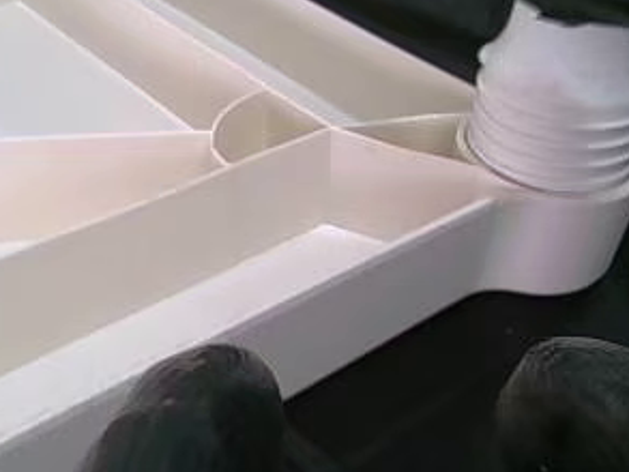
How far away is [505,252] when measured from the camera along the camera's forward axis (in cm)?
21.4

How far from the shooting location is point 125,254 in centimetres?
19.3

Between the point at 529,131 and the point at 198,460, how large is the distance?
0.148 metres

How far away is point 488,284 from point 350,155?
0.047 metres

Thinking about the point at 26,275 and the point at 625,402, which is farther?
the point at 26,275

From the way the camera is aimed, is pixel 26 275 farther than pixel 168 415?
Yes

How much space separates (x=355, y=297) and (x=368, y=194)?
45mm

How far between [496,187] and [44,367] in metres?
0.111

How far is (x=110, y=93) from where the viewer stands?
27.8cm

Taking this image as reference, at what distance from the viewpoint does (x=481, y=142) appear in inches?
8.30

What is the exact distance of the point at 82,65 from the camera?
293 millimetres

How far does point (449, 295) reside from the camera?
0.698ft

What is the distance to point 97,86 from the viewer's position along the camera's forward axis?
282 millimetres

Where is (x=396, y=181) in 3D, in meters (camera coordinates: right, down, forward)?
(0.020, -0.013, 0.219)

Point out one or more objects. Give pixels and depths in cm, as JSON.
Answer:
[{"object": "threaded collar", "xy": [563, 91], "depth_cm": 19.8}]

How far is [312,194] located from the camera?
0.225 m

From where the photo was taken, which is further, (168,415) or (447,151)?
(447,151)

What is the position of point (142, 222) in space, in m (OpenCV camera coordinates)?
(-0.037, -0.003, 0.192)
